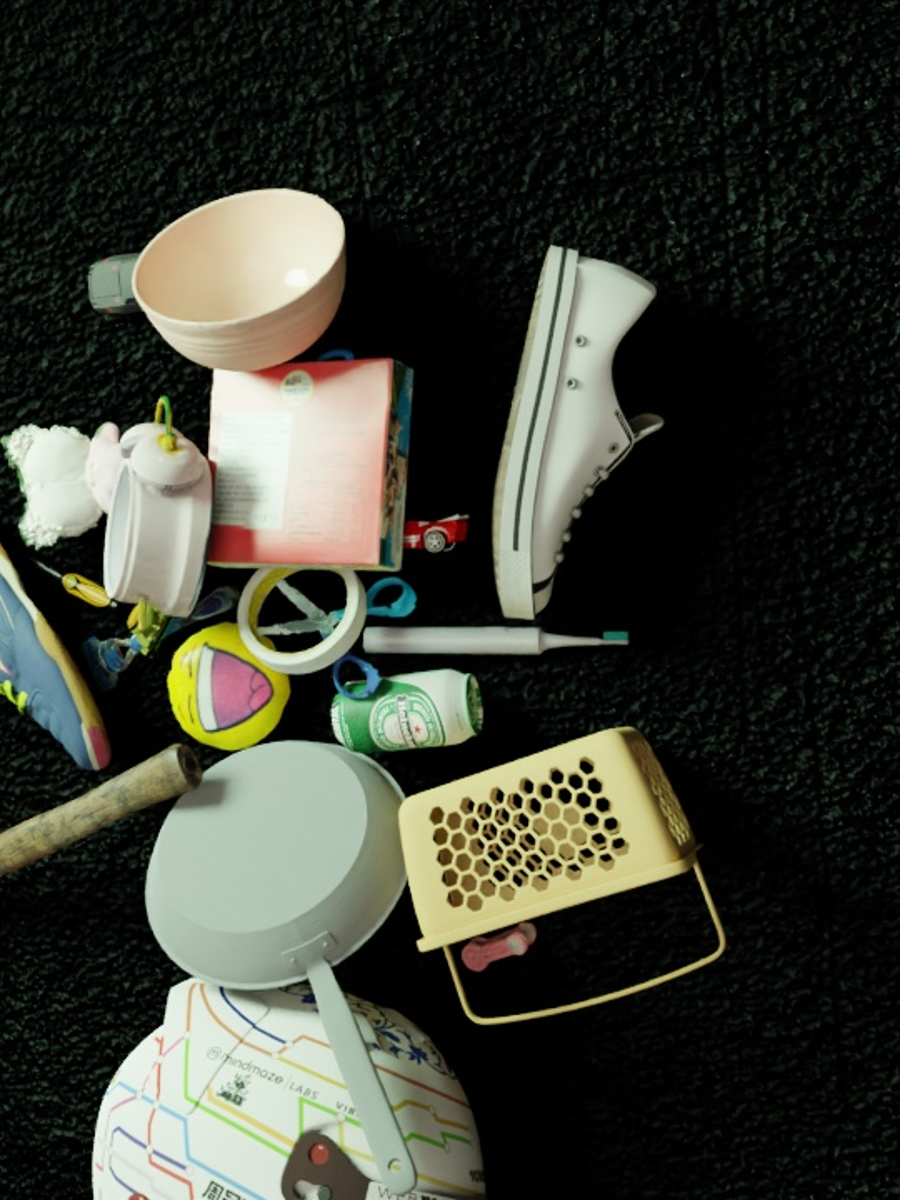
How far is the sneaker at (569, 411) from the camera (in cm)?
101.8
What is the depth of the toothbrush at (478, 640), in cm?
108.0
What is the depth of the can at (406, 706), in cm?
108.9
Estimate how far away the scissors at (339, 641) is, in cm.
109.9
